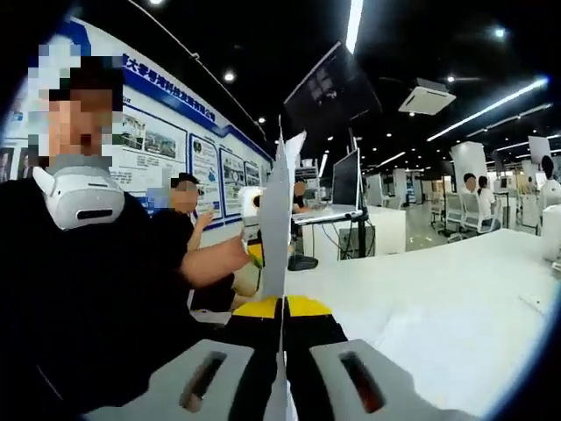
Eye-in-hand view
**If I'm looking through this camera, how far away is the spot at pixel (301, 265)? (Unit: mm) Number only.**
546

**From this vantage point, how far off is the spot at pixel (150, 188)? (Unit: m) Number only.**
1.302

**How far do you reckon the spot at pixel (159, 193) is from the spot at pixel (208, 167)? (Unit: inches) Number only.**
39.0

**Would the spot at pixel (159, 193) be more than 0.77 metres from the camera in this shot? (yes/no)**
Yes.

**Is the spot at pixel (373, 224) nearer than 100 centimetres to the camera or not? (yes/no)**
No.

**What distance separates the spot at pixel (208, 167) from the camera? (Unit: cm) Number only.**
231.0

